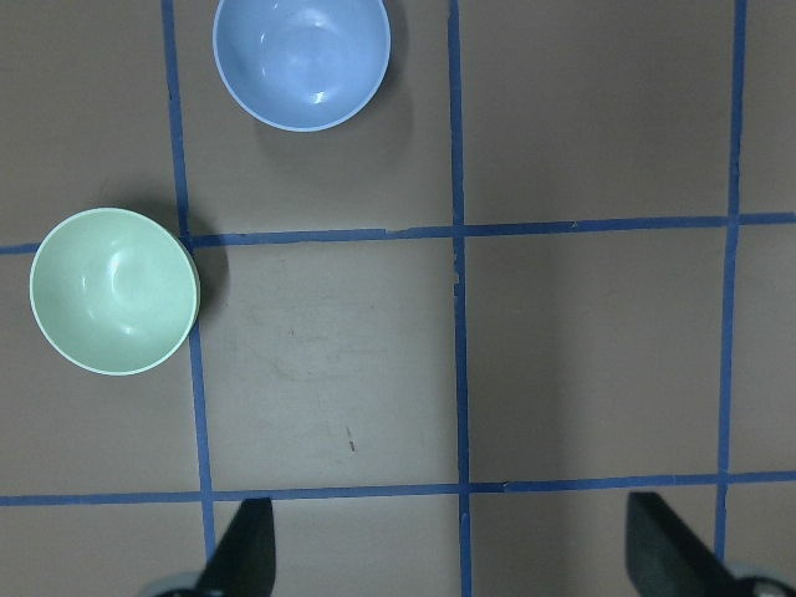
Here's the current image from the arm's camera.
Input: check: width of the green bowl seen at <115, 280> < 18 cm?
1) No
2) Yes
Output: 2
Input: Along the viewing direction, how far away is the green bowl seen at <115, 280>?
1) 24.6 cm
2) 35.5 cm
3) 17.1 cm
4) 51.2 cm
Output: 4
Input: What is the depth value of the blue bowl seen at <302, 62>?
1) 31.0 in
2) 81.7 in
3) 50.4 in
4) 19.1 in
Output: 4
